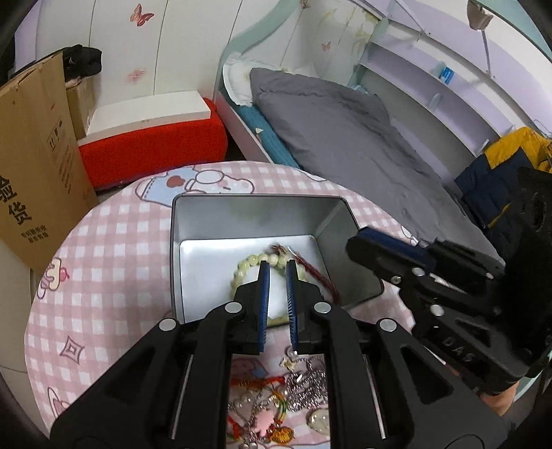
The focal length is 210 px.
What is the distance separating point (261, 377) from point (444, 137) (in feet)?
5.29

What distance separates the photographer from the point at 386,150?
94.2 cm

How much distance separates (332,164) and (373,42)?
1.39 metres

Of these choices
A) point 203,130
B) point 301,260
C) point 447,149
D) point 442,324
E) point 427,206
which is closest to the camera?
point 442,324

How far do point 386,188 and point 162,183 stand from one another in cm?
75.8

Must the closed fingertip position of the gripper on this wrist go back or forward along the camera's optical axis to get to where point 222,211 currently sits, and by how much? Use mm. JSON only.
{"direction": "forward", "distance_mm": 29}

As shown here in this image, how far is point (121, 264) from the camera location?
5.80 inches

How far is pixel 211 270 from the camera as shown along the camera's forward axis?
17.3 cm

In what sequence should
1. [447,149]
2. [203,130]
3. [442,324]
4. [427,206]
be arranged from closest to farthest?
1. [442,324]
2. [427,206]
3. [203,130]
4. [447,149]

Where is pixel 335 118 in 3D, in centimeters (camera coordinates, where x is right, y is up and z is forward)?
(28.7, 46.4, 95.6)

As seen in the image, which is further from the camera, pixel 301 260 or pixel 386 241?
pixel 301 260

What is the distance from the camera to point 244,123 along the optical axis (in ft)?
2.99

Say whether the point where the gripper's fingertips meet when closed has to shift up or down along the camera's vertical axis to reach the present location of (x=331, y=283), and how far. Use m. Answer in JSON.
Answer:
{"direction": "down", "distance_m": 0.033}

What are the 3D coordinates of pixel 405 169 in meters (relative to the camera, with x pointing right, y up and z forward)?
(0.615, 0.211, 0.885)

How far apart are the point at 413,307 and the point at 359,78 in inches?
77.39

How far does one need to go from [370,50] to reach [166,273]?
6.459 feet

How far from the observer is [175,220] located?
0.420 ft

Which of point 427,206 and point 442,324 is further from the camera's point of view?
point 427,206

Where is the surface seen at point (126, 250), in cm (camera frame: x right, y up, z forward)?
(-13.8, -3.4, 15.7)

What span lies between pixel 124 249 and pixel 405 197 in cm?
87.5

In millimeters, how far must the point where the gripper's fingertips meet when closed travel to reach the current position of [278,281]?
60

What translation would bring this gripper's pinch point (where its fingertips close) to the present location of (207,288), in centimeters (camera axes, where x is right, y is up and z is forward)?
(-5.8, -2.7, 3.2)

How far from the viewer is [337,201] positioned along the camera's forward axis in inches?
7.31

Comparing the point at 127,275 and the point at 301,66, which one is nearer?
the point at 127,275

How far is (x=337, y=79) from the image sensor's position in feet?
4.75

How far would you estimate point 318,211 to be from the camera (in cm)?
19.1

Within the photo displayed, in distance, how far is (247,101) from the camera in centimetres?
95.7
